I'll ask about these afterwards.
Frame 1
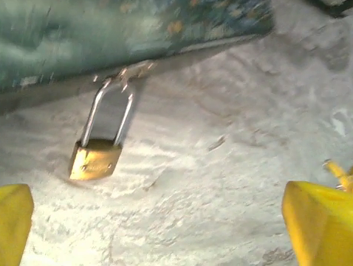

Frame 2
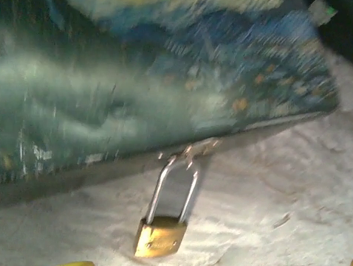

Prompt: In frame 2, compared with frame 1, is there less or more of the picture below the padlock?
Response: less

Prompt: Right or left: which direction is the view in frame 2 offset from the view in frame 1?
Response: left

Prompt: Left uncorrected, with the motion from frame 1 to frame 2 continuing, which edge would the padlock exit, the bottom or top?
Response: bottom

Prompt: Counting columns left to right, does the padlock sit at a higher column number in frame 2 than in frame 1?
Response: yes

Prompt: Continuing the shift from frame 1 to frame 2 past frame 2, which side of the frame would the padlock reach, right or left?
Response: right

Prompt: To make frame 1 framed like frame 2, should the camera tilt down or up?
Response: up

